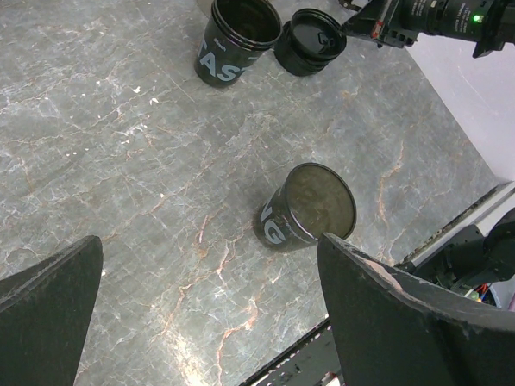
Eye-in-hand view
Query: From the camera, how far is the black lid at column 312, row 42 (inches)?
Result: About 21.8in.
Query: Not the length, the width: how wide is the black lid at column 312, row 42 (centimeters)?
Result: About 10.6cm.
